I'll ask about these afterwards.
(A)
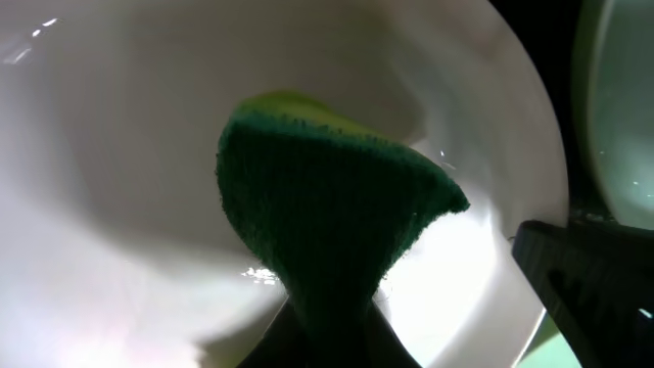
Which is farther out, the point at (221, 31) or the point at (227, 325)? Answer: The point at (227, 325) lies farther out.
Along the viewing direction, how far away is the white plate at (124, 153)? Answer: About 8.7 cm from the camera.
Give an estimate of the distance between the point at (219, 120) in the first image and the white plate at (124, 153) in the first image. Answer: Around 2.6 cm, point to point.
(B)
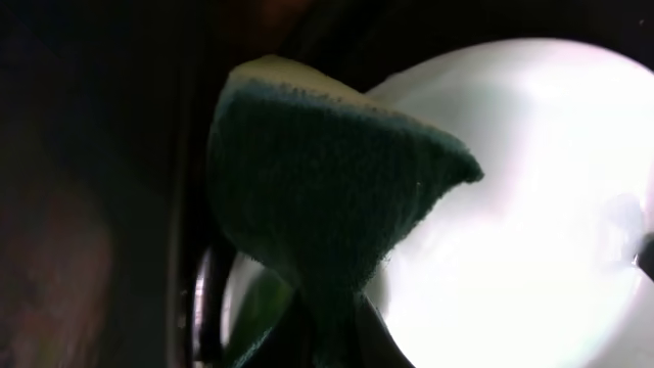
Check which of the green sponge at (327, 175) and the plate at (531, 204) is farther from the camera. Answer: the plate
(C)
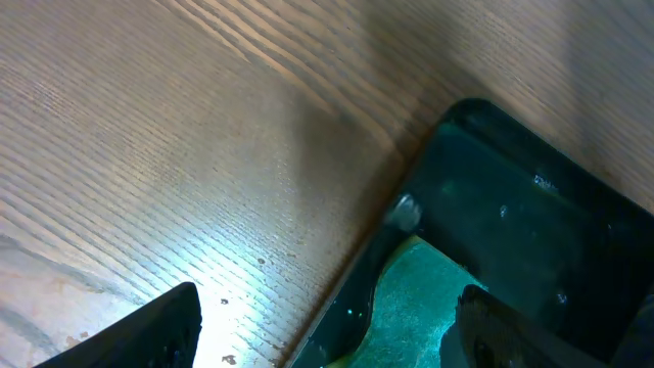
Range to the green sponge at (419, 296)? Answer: 22.3 cm from the camera.
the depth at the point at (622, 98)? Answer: The point at (622, 98) sits about 27.4 cm away.
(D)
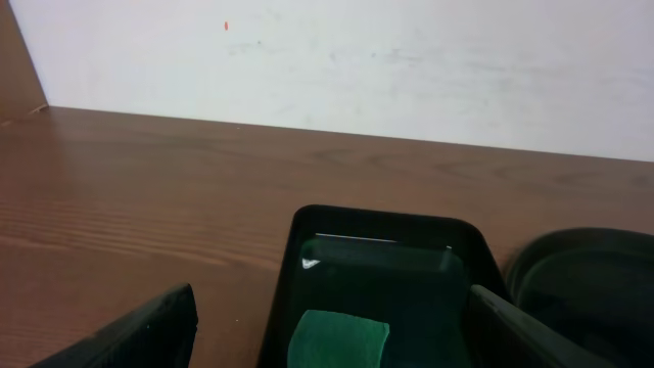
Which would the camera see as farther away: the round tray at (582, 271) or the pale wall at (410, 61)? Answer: That's the pale wall.
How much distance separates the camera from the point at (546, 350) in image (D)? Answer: 6.0 cm or so.
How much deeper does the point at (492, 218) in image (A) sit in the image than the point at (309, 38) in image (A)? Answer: 2.4 cm.
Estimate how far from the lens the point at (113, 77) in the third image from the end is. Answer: Depth: 9.7 cm.
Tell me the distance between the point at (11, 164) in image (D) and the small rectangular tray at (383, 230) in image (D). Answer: I'd say 50.5 cm.
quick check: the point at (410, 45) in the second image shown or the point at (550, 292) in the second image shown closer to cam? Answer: The point at (410, 45) in the second image shown.
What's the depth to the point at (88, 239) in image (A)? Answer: I'd estimate 9.2 cm.
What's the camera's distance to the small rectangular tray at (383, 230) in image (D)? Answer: I'd say 35.4 cm.
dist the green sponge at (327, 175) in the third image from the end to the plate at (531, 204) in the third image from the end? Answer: The distance is about 10.0 cm.
